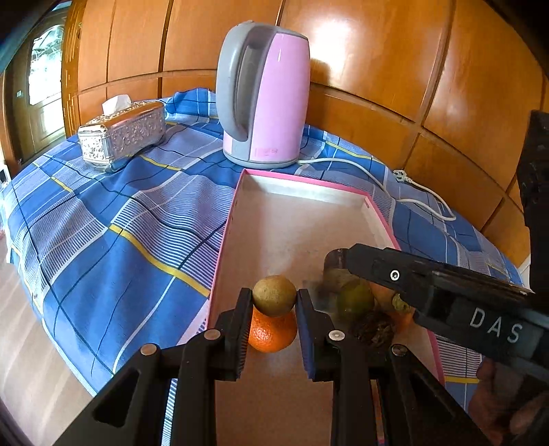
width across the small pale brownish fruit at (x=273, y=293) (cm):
2.3
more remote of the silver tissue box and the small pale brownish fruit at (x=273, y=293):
silver tissue box
